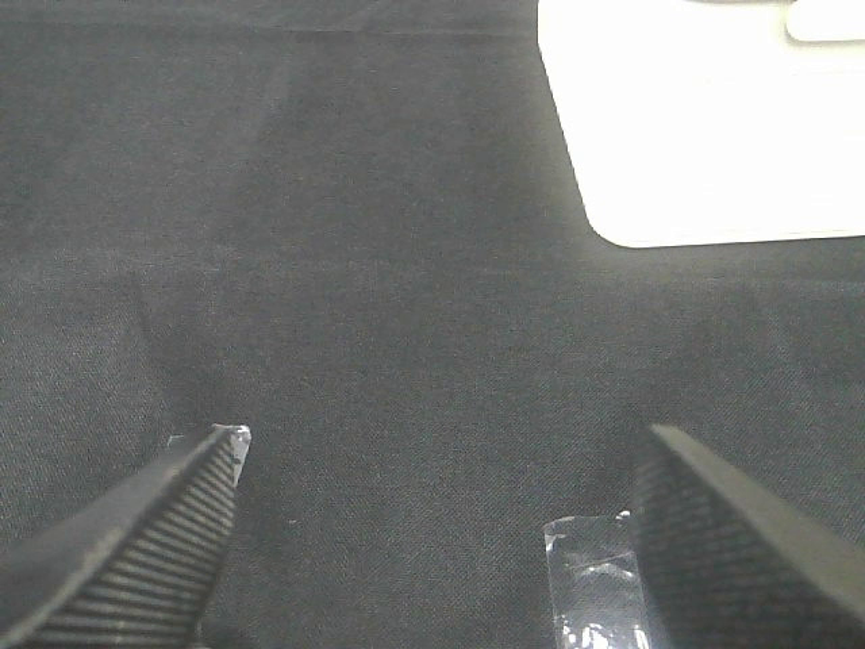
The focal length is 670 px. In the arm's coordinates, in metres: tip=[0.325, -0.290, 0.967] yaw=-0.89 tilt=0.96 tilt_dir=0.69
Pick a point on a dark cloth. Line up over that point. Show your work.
Dark cloth: at (292, 219)
Spot straight below the gripper: below the image
Offset right in the image ≈ -0.100 m
Offset up in the image ≈ 0.293 m
Image right, in the arm's axes = (cos(yaw), sin(yaw)) = (cos(-0.89), sin(-0.89)) = (0.629, -0.777)
Image up, in the arm's axes = (-sin(yaw), cos(yaw)) = (0.777, 0.629)
Move = offset right × image right + offset up × image up = -0.100 × (0.629, -0.777) + 0.293 × (0.777, 0.629) = (0.165, 0.262) m
New position = tip + move = (0.325, -0.290) + (0.165, 0.262) = (0.490, -0.028) m
Distance to move = √(0.165² + 0.262²) = 0.310 m
Lined up before moving (within 0.02 m)? 0.310 ≥ 0.02, so no
